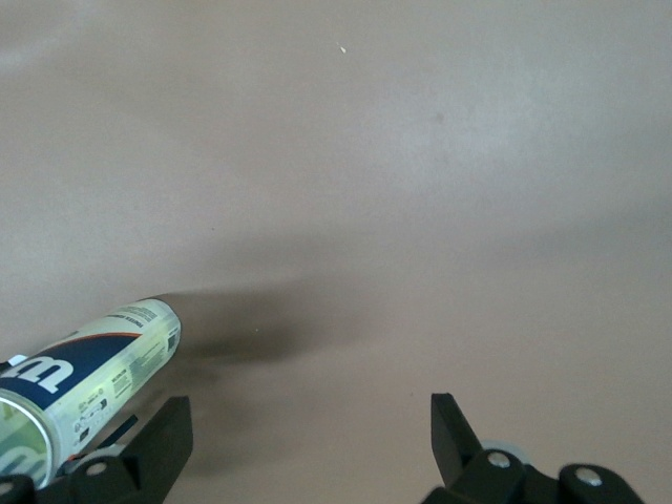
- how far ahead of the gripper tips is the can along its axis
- Looks like 87 mm.
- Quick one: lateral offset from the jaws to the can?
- Close to 162 mm left.
